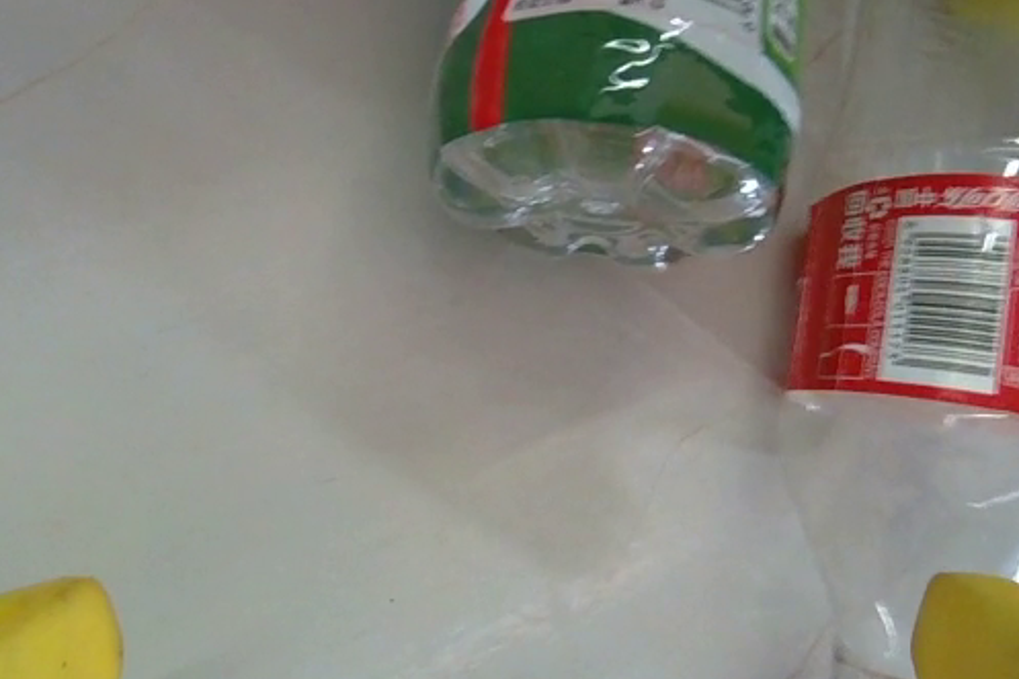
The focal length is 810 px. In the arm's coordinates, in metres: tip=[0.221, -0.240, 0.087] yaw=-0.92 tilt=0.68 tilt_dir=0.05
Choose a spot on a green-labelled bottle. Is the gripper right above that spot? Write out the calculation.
Green-labelled bottle: at (630, 23)
Where the gripper would land: (364, 528)
Offset right in the picture: about 0.020 m
Offset up in the picture: about 0.077 m
Picture right, in the arm's axes = (cos(yaw), sin(yaw)) = (cos(-0.92), sin(-0.92)) = (0.606, -0.796)
Picture up, in the arm's axes = (-sin(yaw), cos(yaw)) = (0.796, 0.606)
Move = offset right * picture right + offset up * picture up = 0.020 * (0.606, -0.796) + 0.077 * (0.796, 0.606) = (0.073, 0.031) m
Goal = tip + move = (0.221, -0.240) + (0.073, 0.031) = (0.294, -0.209) m
Length of the move = sqrt(0.073^2 + 0.031^2) = 0.079 m
Lined up (within 0.02 m)? 0.079 >= 0.02, so no
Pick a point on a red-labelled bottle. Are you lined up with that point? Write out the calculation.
Red-labelled bottle: at (952, 310)
Where the gripper would land: (364, 528)
Offset right in the picture: about 0.104 m
Offset up in the picture: about 0.041 m
Picture right, in the arm's axes = (cos(yaw), sin(yaw)) = (cos(-0.92), sin(-0.92)) = (0.606, -0.796)
Picture up, in the arm's axes = (-sin(yaw), cos(yaw)) = (0.796, 0.606)
Move = offset right * picture right + offset up * picture up = 0.104 * (0.606, -0.796) + 0.041 * (0.796, 0.606) = (0.096, -0.058) m
Goal = tip + move = (0.221, -0.240) + (0.096, -0.058) = (0.317, -0.298) m
Length of the move = sqrt(0.096^2 + (-0.058)^2) = 0.112 m
Lined up (within 0.02 m)? 0.112 >= 0.02, so no
